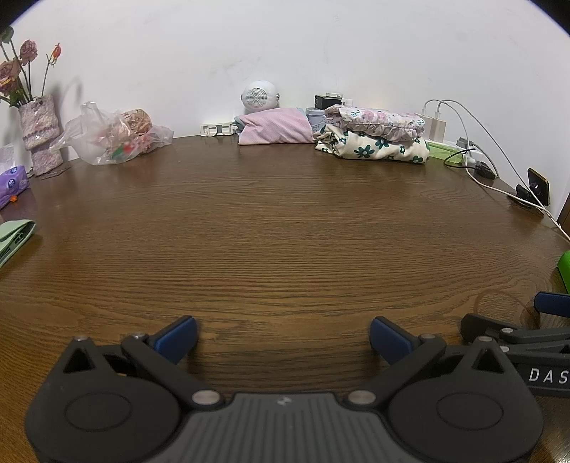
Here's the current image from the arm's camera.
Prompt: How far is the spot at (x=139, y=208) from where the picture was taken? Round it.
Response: About 0.28 m.

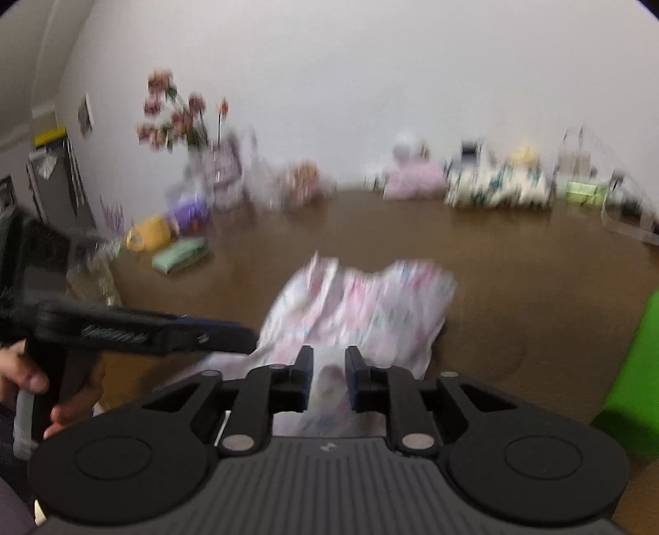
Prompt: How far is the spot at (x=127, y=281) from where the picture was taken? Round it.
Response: About 0.59 m.

